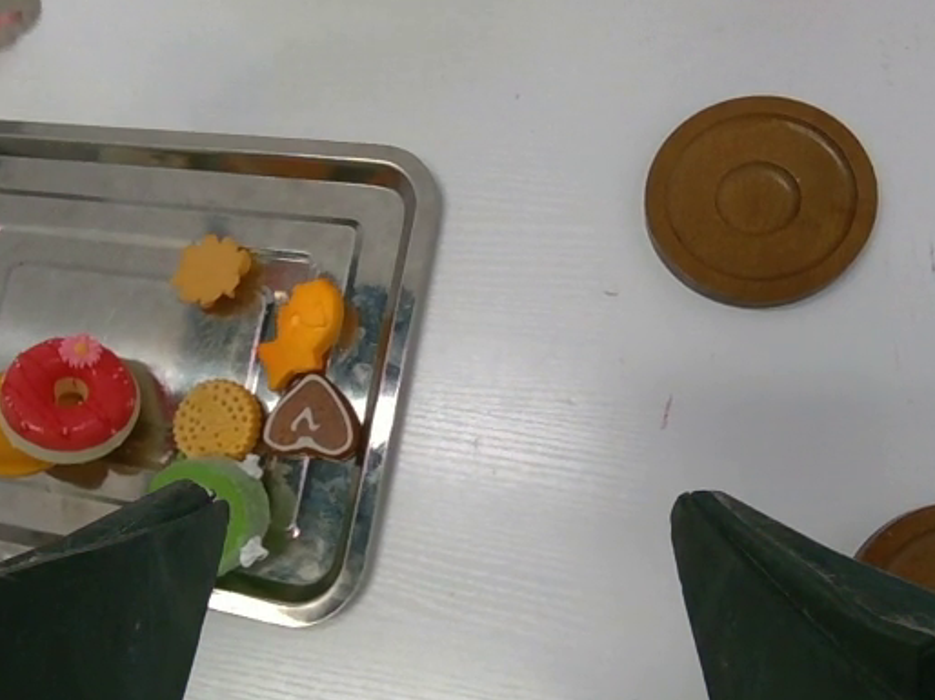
### After spinning the image half a turn, is the red donut on the left-hand side? Return JSON.
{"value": "no"}

### If this photo were printed and then turned round through a full circle, which side would the red donut be on, left or right? Return JSON.
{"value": "left"}

### A vertical line starts at the photo's centre and slides sideways. To cross the tray at (48, 219) before reaching a side edge, which way should it slide, right or left? Return JSON.
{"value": "left"}

